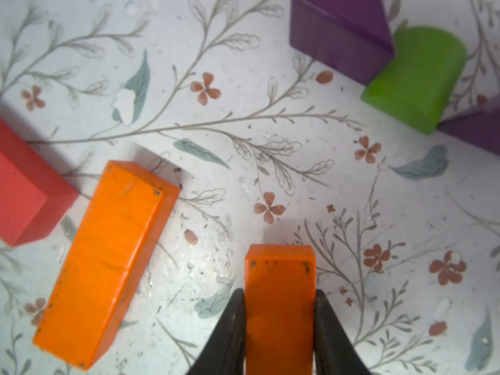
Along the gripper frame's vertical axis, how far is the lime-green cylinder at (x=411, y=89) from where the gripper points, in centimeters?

up: 8.2 centimeters

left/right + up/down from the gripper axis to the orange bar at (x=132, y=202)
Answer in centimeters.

left: 6.6 centimeters and up: 3.9 centimeters

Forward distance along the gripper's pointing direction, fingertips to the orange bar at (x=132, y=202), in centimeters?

1.7 centimeters

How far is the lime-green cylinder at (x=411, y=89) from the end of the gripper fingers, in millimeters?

101 millimeters

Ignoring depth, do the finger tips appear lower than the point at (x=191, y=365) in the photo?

no

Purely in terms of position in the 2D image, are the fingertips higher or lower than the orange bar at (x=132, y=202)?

lower

